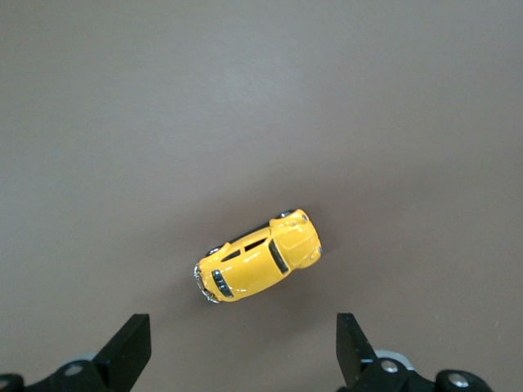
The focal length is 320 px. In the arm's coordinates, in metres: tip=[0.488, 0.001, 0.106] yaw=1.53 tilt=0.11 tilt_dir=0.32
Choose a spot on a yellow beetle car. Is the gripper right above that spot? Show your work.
Yellow beetle car: at (255, 260)
Going straight down, the gripper lands at: (246, 258)
Gap right in the picture ≈ 0.007 m
Gap up in the picture ≈ -0.002 m
Picture right, in the arm's axes = (cos(yaw), sin(yaw)) = (cos(1.53), sin(1.53)) = (0.041, 0.999)
Picture up, in the arm's axes = (-sin(yaw), cos(yaw)) = (-0.999, 0.041)
Move = gap right × picture right + gap up × picture up = 0.007 × (0.041, 0.999) + (-0.002) × (-0.999, 0.041) = (0.002, 0.007) m
Goal = tip + move = (0.488, 0.001) + (0.002, 0.007) = (0.490, 0.008) m
Length of the move = √(0.002² + 0.007²) = 0.007 m
Lined up (within 0.02 m)? 0.007 < 0.02, so yes
